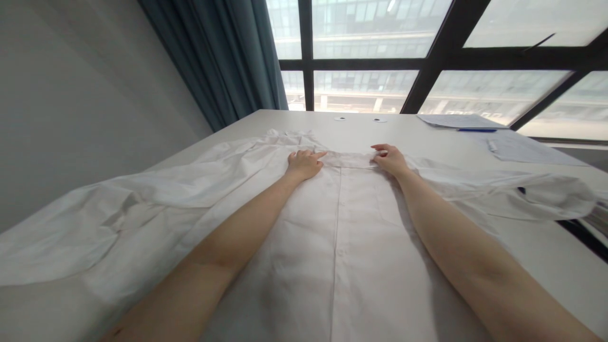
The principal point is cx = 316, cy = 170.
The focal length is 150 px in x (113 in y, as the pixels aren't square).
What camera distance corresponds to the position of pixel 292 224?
255mm

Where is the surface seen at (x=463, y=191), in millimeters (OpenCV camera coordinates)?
(297, 57, 300)

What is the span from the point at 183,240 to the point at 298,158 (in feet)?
0.95

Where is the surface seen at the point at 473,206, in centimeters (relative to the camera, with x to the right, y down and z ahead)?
(30.0, 9.2, 28.3)

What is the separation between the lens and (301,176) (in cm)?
32.6

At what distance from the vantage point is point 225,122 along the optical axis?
1186 mm

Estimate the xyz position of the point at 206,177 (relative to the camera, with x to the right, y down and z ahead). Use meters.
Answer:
(-0.245, 0.021, 0.332)

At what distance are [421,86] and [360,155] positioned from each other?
1.06 m

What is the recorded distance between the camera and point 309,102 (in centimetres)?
120.3

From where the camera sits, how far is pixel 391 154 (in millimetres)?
371

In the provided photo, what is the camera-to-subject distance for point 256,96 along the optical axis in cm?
106.1

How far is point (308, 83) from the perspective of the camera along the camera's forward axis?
1105 mm

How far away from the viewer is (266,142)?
1.610 feet

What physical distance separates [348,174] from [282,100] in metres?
1.03

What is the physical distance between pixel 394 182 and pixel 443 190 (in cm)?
9.5

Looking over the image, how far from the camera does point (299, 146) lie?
18.52 inches

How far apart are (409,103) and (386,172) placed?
3.649 ft
